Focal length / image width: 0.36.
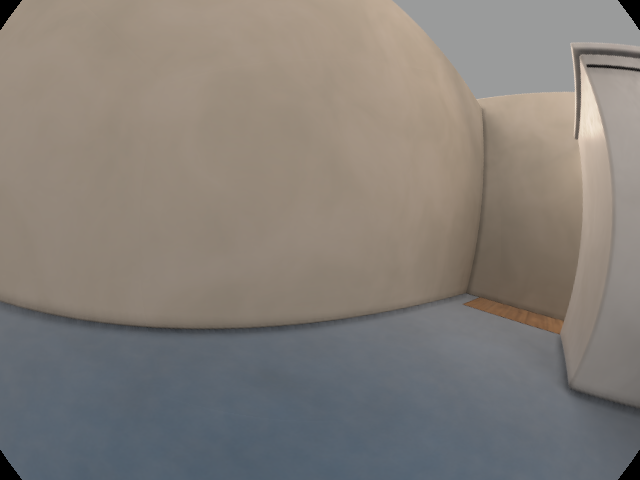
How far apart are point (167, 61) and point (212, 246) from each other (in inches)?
18.90

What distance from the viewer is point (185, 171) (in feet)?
1.433

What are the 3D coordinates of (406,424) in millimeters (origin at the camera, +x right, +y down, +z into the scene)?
(150, 320, 290)

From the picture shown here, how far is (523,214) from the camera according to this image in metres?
1.183

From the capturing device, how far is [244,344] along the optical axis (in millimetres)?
496

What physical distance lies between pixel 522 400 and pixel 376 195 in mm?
768

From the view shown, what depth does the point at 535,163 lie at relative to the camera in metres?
1.085

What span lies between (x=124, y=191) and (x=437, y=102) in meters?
1.363

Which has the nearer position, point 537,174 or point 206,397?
point 206,397

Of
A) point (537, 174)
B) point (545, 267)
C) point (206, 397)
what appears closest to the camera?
point (206, 397)

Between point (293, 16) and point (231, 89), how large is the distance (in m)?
0.369

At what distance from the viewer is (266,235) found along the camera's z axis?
0.573 meters

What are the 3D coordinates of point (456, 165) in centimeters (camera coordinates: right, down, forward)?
(79.6, -43.4, 113.4)

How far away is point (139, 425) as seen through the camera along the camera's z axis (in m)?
0.173

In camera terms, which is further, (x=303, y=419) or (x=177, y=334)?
(x=177, y=334)

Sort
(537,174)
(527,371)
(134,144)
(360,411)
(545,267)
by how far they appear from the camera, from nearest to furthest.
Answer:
(360,411) < (134,144) < (527,371) < (545,267) < (537,174)

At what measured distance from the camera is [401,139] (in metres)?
0.818

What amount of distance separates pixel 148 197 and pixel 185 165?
0.110 metres

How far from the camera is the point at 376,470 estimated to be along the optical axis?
0.636 ft

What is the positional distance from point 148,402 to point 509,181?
82.71 inches

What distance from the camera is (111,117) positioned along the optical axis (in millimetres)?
307

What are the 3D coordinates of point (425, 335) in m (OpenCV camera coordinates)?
(0.369, 0.334, 0.701)

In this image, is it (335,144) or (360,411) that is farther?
(335,144)
